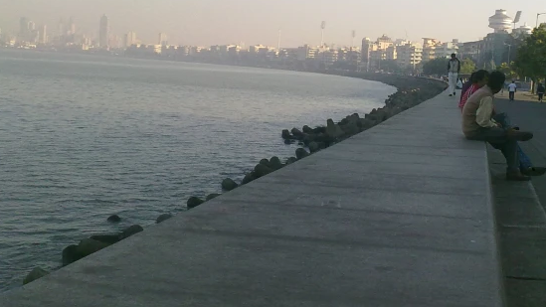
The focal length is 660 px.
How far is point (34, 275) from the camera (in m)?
6.83
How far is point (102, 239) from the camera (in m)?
8.09
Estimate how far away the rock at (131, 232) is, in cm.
876.6
